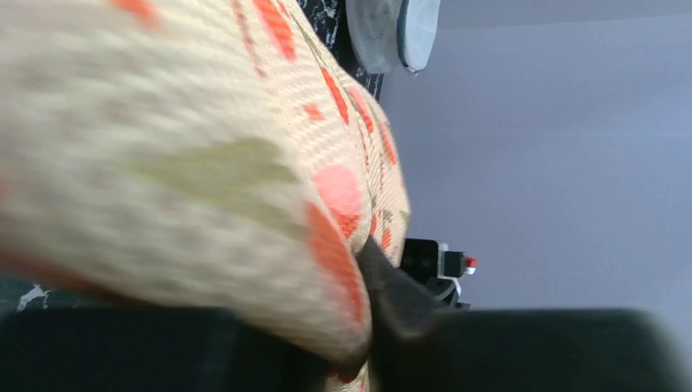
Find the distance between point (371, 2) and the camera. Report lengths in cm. 59.8 centimeters.
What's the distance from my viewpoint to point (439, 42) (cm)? 86.8 centimeters.
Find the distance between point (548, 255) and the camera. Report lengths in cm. 67.0 centimeters.
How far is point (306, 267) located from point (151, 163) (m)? 0.028 meters.
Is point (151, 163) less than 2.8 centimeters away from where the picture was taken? No.
